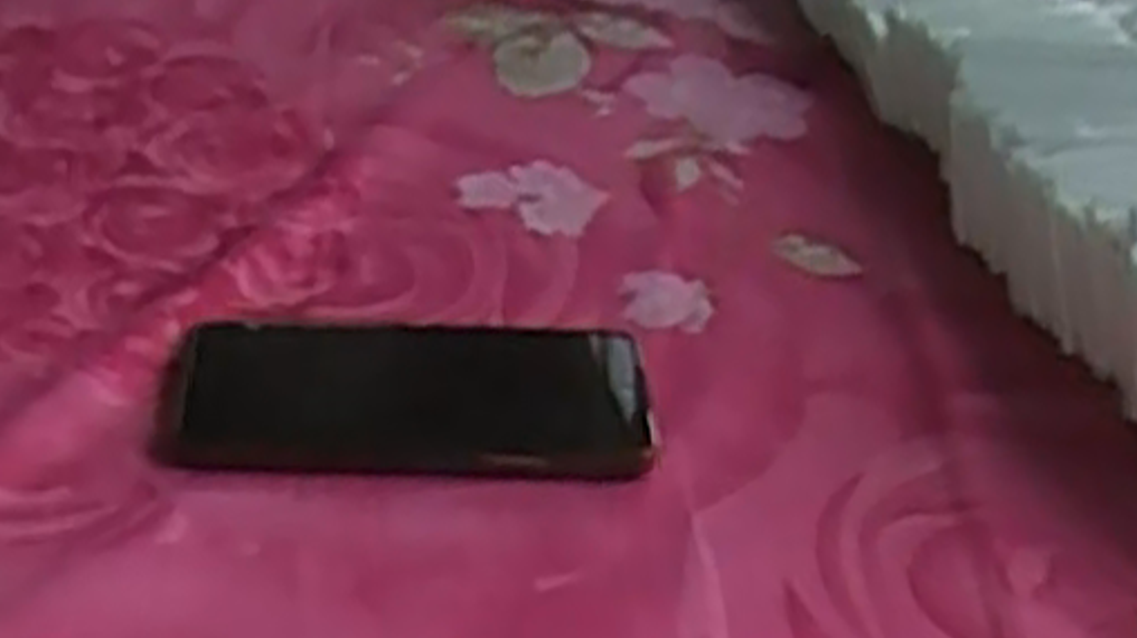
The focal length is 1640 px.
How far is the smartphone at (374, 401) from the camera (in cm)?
58.5
